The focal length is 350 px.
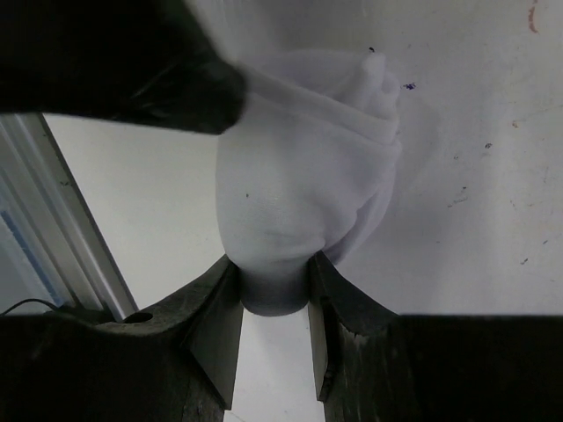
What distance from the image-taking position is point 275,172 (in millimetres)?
91

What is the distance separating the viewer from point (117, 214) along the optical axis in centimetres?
19.6

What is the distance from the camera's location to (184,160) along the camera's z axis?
0.16 meters

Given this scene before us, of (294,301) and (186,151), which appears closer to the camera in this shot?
(294,301)

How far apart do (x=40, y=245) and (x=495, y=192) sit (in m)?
0.27

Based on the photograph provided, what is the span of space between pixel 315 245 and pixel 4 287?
0.30 metres

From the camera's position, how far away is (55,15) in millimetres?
35

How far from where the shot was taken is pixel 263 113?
0.288ft

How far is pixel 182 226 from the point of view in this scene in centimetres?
18.1

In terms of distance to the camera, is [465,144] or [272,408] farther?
[272,408]

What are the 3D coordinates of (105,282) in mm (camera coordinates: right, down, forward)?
(-123, 49, 230)

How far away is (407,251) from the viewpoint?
140 millimetres

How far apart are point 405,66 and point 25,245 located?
0.27 m

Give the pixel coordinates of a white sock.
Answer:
(303, 202)

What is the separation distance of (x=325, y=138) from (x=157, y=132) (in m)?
0.10

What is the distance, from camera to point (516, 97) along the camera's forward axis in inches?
4.07

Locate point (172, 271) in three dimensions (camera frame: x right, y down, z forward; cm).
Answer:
(-6.7, 3.6, 20.1)

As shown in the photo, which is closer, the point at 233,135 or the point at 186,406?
the point at 186,406
